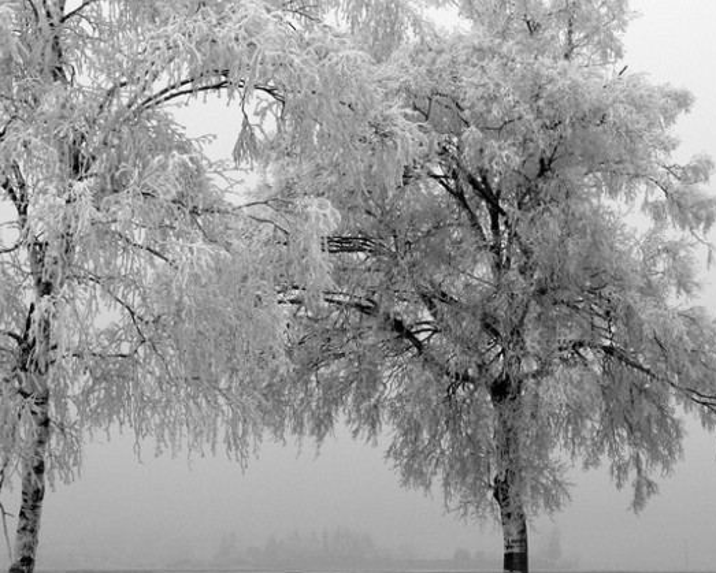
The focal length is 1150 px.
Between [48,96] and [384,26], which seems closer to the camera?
[48,96]

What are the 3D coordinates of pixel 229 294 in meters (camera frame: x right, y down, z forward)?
(-1.32, 0.08, 11.78)

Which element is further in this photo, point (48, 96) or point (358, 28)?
point (358, 28)

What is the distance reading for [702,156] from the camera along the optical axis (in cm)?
2341

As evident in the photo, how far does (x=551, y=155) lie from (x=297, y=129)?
9970 mm

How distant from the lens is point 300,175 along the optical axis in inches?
735

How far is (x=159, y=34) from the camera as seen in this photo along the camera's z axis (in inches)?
468

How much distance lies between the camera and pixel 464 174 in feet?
72.8

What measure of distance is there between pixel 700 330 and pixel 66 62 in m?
14.5

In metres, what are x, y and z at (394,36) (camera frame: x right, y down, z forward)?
(0.47, -3.20, 14.49)

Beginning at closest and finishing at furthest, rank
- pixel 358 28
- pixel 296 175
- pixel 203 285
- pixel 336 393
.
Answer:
1. pixel 203 285
2. pixel 358 28
3. pixel 296 175
4. pixel 336 393

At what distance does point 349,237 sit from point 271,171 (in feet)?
6.57

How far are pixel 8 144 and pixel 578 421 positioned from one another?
14885 millimetres

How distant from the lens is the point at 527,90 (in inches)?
847

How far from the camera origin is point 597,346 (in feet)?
75.6

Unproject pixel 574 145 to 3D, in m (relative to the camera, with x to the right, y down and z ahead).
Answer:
(4.15, -2.72, 21.84)

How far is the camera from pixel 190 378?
1245 cm

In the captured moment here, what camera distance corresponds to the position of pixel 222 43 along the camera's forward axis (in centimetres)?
1181

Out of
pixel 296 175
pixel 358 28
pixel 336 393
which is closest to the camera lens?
pixel 358 28

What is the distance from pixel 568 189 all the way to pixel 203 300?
11815 mm

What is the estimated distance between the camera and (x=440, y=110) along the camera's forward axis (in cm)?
2172

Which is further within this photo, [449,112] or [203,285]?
[449,112]

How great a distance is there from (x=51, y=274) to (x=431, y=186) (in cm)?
1257
